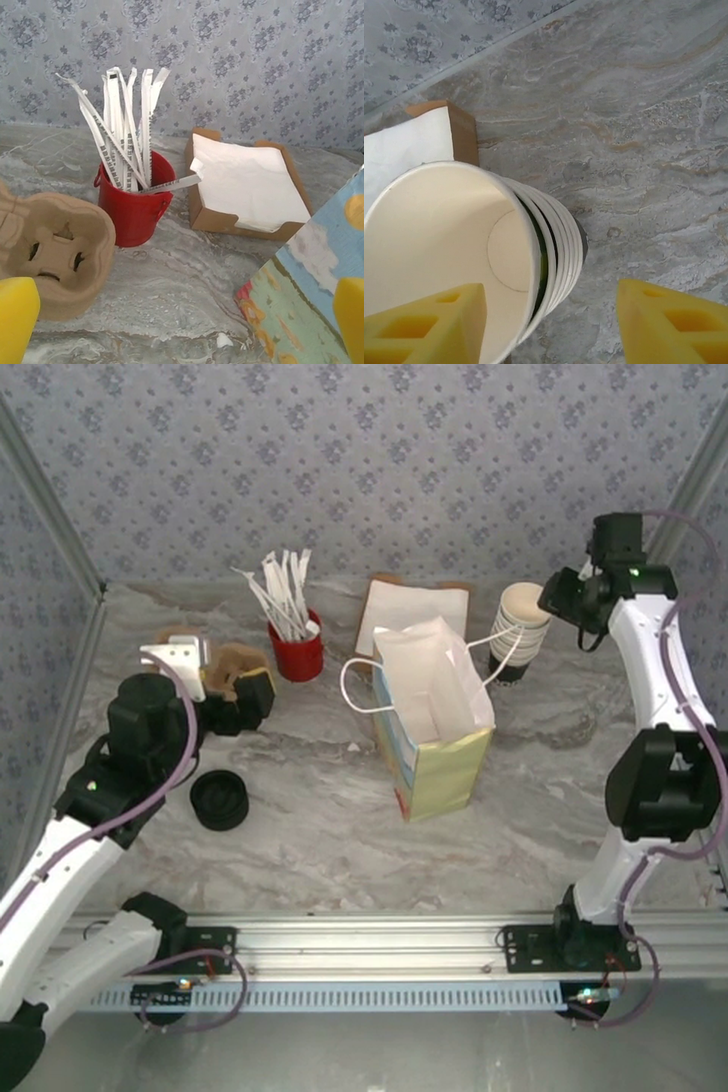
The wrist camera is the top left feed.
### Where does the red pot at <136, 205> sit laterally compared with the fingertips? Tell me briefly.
Looks like 6.0 cm to the left.

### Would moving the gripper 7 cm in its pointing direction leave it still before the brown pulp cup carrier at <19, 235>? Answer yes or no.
Yes.

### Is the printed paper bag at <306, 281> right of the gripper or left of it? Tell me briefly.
Right!

